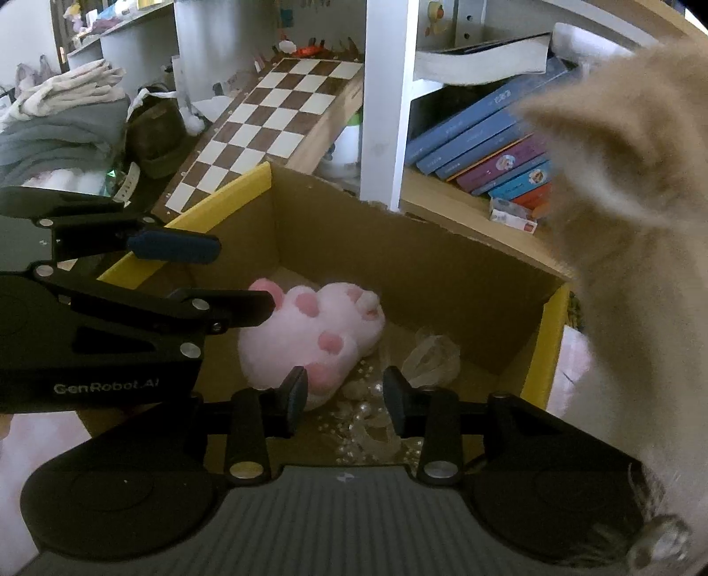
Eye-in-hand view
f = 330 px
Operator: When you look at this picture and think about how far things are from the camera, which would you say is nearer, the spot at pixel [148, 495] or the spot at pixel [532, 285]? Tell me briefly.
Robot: The spot at pixel [148, 495] sits closer.
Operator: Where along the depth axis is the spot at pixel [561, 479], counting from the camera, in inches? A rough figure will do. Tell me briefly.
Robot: About 2 inches from the camera.
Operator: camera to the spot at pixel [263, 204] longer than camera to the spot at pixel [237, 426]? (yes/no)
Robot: Yes
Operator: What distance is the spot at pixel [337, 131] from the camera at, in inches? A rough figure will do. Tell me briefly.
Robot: It's roughly 13 inches from the lens.
